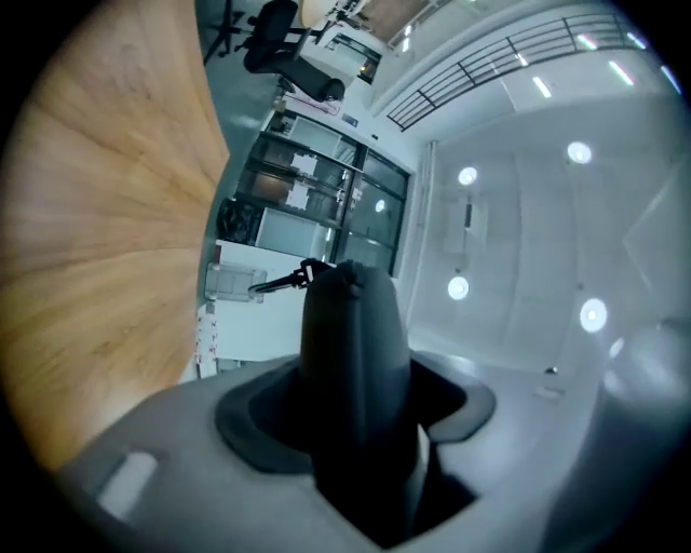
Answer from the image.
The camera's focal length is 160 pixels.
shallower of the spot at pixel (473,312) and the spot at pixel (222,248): spot at pixel (222,248)
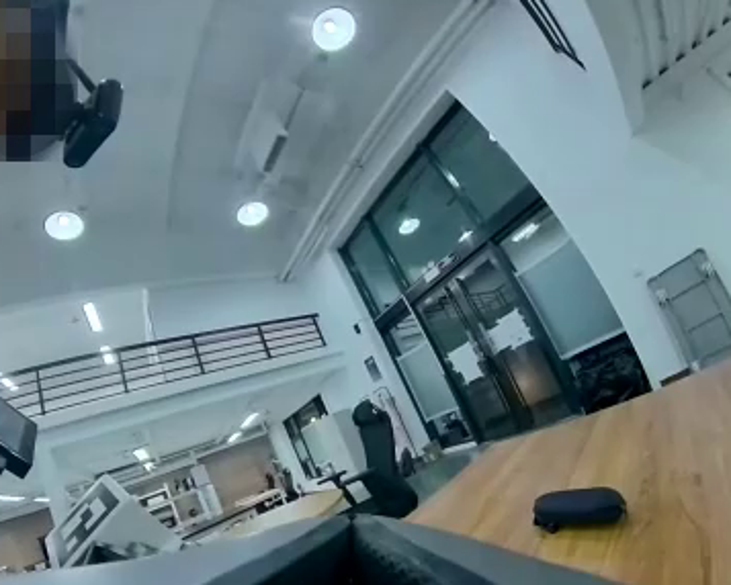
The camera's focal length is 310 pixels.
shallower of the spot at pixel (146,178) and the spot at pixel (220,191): spot at pixel (146,178)
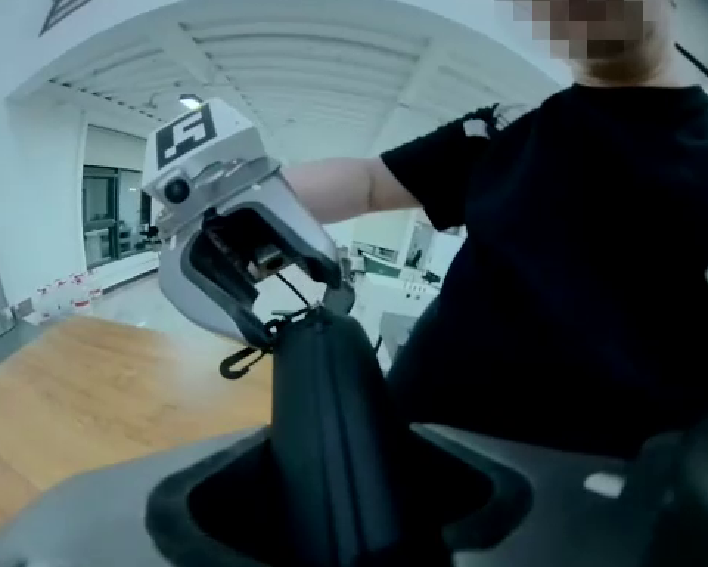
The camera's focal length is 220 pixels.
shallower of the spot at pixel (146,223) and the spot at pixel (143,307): spot at pixel (143,307)
